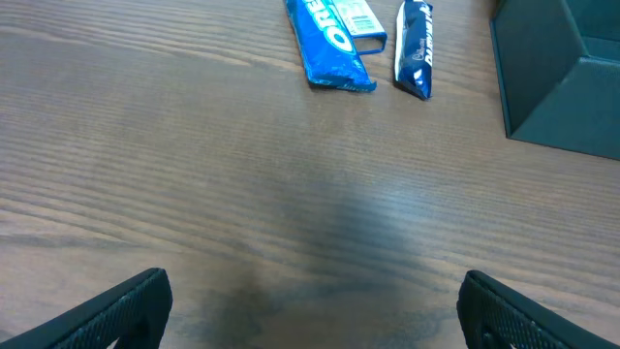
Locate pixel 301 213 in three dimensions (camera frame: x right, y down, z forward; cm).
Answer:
(-0.7, 2.6, 21.4)

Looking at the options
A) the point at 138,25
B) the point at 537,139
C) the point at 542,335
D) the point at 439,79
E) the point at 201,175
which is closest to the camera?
the point at 542,335

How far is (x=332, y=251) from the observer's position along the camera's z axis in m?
0.20

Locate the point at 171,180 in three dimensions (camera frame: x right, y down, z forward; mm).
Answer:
(-100, 4, 223)

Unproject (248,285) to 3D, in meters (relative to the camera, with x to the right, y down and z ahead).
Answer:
(-0.038, 0.066, 0.187)

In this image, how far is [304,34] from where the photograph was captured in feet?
0.90

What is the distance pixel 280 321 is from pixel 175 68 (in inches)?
9.37

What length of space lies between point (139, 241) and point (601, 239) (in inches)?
12.10

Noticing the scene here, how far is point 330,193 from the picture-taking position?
22.3cm

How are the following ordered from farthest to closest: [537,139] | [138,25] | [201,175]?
[138,25] → [537,139] → [201,175]

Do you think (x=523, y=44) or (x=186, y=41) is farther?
(x=186, y=41)

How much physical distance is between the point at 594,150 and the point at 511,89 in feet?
0.26

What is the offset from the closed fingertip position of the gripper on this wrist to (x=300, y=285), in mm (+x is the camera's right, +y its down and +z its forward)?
(-6, 32, 93)

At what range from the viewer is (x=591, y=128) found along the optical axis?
9.03 inches

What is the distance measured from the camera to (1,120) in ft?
0.81

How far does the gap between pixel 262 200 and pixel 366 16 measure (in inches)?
8.31

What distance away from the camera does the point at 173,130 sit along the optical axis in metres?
0.25

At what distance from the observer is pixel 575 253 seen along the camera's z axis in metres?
0.21

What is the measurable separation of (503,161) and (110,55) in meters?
0.36

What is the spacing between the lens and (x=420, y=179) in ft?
0.76

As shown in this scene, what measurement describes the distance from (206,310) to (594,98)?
0.28 m

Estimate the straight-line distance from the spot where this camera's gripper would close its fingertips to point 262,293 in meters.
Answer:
0.10

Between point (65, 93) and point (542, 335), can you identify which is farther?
point (65, 93)

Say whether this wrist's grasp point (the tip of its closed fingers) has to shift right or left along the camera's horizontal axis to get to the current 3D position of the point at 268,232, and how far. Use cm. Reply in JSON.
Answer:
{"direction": "left", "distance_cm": 2.8}

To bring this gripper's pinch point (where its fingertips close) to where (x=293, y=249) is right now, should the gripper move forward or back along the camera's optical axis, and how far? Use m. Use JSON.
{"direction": "forward", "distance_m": 0.105}

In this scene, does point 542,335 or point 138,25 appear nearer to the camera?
point 542,335

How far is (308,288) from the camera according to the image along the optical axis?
0.19 m
